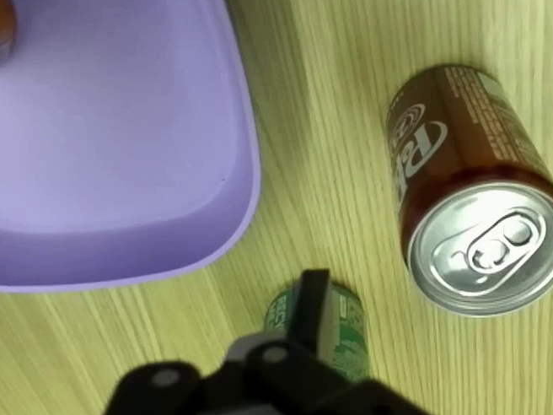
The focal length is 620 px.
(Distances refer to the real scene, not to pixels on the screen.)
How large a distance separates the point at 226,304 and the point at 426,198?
18.6 cm

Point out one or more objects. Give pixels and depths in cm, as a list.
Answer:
- purple plate (107, 119): 29.4 cm
- green can (352, 340): 30.0 cm
- dark red soda can (456, 126): 20.9 cm

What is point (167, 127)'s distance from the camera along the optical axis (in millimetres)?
293

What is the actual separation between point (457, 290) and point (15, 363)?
0.953ft

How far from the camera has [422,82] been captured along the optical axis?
255 millimetres

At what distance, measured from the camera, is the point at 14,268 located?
0.322 metres

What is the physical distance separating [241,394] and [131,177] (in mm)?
214

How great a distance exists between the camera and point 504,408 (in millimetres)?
380

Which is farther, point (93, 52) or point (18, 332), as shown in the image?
point (18, 332)

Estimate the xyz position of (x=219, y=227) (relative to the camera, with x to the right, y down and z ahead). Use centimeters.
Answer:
(-2.6, 0.9, 29.9)

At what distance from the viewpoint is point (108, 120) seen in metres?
0.294

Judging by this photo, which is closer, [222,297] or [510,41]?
[510,41]

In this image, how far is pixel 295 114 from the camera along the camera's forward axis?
285 mm

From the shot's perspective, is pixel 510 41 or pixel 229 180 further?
pixel 229 180

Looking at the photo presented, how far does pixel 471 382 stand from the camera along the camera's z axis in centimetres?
37.0

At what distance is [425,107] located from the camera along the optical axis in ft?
0.768

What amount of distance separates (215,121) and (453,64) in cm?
11.0

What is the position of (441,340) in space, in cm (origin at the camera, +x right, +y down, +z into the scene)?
(9.7, 7.9, 35.2)
